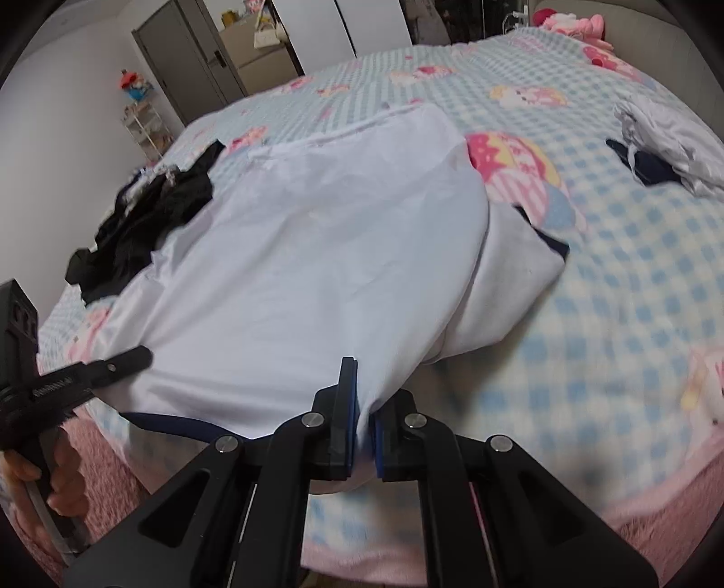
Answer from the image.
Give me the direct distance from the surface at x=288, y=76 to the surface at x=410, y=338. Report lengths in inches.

91.4 in

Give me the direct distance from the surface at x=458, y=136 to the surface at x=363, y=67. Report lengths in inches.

33.0 in

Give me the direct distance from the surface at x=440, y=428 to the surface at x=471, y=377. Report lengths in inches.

3.3 in

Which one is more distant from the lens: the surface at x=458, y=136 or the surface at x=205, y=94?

the surface at x=205, y=94

